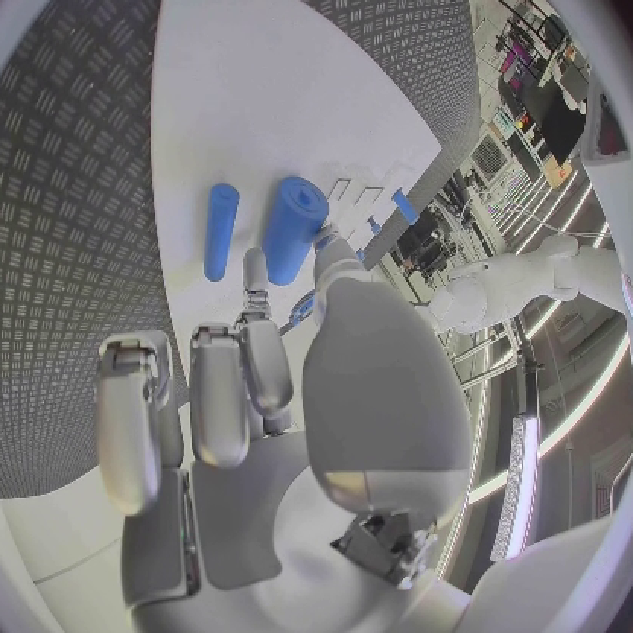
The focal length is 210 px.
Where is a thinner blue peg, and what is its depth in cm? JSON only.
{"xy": [222, 227], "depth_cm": 9.4}
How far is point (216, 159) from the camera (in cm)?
7.9
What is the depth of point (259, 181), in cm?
10.6
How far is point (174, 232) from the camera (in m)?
0.092
